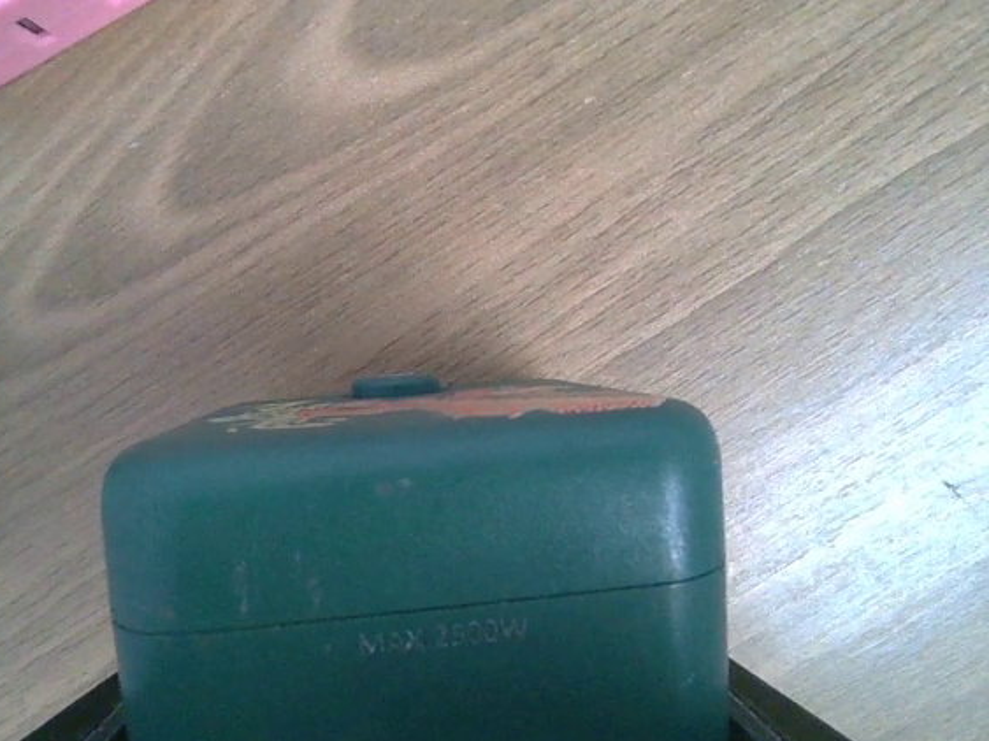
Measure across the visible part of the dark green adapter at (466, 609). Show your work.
Actual span: about 5.8 cm
Endpoints: (113, 609), (724, 609)
Span in the image = 724 - 113 = 611 px
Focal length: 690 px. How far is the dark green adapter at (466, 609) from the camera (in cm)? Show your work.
Distance from the camera = focal length * actual span / span in the image = 690 * 5.8 / 611 = 6.5 cm
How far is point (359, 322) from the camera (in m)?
0.11
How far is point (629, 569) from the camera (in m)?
0.06
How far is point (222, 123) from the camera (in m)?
0.11
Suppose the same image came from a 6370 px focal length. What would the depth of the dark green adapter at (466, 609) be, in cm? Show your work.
Distance from the camera = focal length * actual span / span in the image = 6370 * 5.8 / 611 = 60.5 cm
